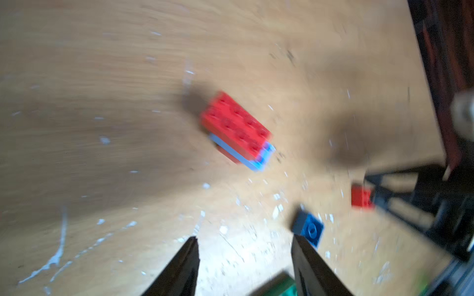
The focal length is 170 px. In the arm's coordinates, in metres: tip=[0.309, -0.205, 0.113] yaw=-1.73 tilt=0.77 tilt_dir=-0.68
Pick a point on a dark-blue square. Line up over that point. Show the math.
Dark-blue square: pixel (308, 226)
Going straight down, the gripper lands at: (202, 213)
Gap right in the image ≈ 0.137 m
Gap up in the image ≈ -0.024 m
Image right, in the arm's axes = (cos(yaw), sin(yaw)) = (cos(-1.73), sin(-1.73)) = (-0.159, -0.987)
Image up, in the arm's axes = (-sin(yaw), cos(yaw)) = (0.987, -0.159)
Move = gap right × image right + gap up × image up = 0.137 × (-0.159, -0.987) + (-0.024) × (0.987, -0.159) = (-0.045, -0.131) m
Target = tip + move = (0.309, -0.205) + (-0.045, -0.131) = (0.264, -0.336) m
Length of the move = √((-0.045)² + (-0.131)²) = 0.139 m
Lined up already (within 0.02 m)? 0.139 ≥ 0.02, so no
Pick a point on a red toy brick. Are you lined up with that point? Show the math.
Red toy brick: pixel (226, 119)
Going straight down, the gripper lands at: (202, 213)
Gap right in the image ≈ 0.005 m
Gap up in the image ≈ 0.085 m
Image right, in the arm's axes = (cos(yaw), sin(yaw)) = (cos(-1.73), sin(-1.73)) = (-0.159, -0.987)
Image up, in the arm's axes = (-sin(yaw), cos(yaw)) = (0.987, -0.159)
Move = gap right × image right + gap up × image up = 0.005 × (-0.159, -0.987) + 0.085 × (0.987, -0.159) = (0.083, -0.018) m
Target = tip + move = (0.309, -0.205) + (0.083, -0.018) = (0.392, -0.223) m
Length of the move = √(0.083² + (-0.018)²) = 0.085 m
Lined up (within 0.02 m)? 0.085 ≥ 0.02, so no
